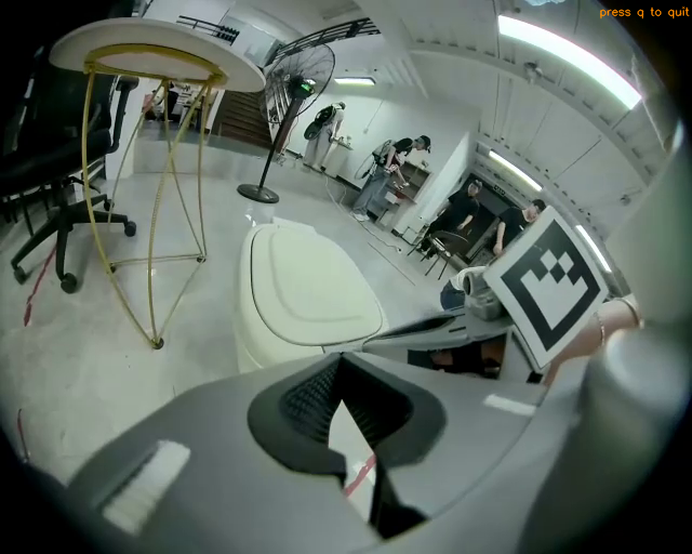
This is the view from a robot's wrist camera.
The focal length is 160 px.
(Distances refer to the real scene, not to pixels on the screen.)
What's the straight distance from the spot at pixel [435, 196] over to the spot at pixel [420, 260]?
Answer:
~1.52 metres
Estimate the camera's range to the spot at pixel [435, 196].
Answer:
~2.87 metres
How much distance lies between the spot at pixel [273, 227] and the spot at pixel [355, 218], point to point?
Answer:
~2.33 metres
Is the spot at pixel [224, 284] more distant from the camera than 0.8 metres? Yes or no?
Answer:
no
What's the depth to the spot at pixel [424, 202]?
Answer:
~2.73 metres
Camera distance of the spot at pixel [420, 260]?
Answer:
~2.53 metres
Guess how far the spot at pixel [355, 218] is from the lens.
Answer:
~2.44 metres
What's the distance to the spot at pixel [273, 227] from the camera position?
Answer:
~0.27 metres
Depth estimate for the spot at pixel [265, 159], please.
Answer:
~1.49 metres
